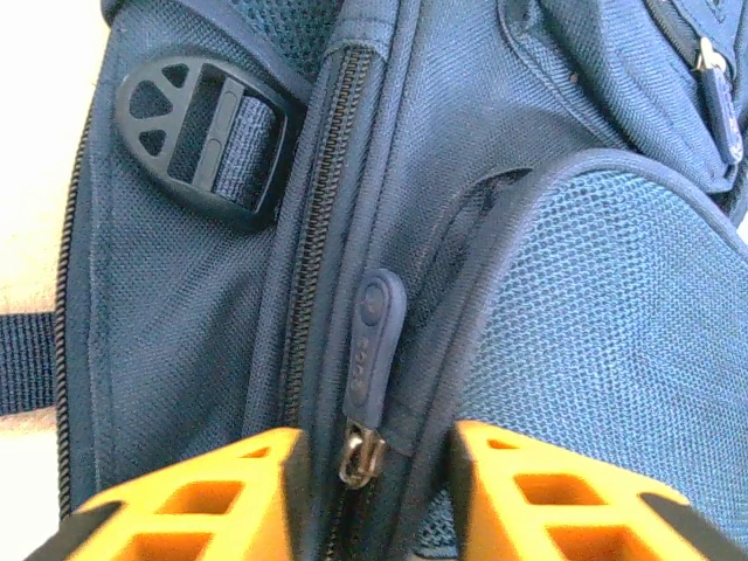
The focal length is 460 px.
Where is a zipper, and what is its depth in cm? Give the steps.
Location: (357, 59)
Endpoints: (282, 419), (356, 48)
Size in pixels = √((356 - 282)² + (419 - 48)²) = 378 px
True size ≈ 8.5 cm
Distance = focal length · true size / size in pixels = 460 · 8.5 / 378 = 10.3 cm
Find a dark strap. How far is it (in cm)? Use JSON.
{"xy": [27, 333], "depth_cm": 11.3}
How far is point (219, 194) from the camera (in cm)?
11.4
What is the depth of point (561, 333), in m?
0.099
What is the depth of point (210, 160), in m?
0.113
